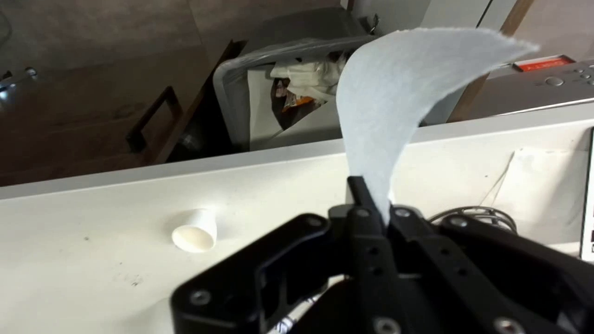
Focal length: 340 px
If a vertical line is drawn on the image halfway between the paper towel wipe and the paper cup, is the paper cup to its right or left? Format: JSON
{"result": "left"}

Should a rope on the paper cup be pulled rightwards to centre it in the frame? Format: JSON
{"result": "yes"}

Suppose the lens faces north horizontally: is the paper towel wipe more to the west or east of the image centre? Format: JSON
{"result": "east"}

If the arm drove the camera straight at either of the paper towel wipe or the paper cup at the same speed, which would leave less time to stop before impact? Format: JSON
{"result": "the paper towel wipe"}

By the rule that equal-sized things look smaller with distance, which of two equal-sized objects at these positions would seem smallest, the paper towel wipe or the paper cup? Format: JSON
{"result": "the paper cup"}

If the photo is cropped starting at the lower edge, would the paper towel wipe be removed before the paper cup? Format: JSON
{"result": "no"}

